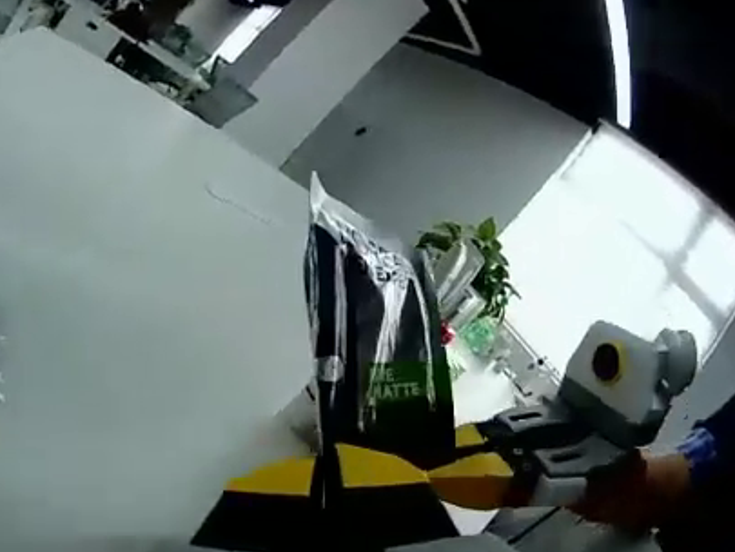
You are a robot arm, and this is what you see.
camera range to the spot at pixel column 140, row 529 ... 5 inches
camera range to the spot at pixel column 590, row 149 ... 104 inches
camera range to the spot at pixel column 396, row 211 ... 128 inches
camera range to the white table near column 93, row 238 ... 10 inches
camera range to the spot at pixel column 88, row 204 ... 11 inches
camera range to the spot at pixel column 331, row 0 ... 99 inches
